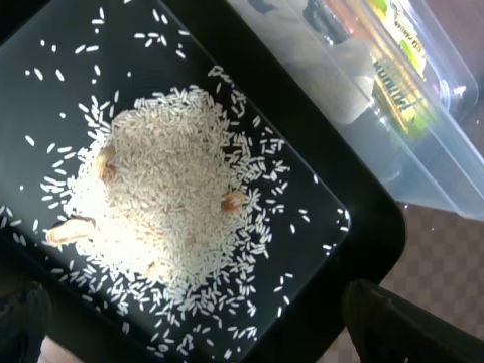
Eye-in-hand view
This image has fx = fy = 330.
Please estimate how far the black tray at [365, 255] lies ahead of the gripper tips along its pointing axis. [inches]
approximately 4.4 inches
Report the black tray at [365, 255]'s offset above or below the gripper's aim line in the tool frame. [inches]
down: 2.9 inches
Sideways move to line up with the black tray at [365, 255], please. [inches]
right: 4.8 inches
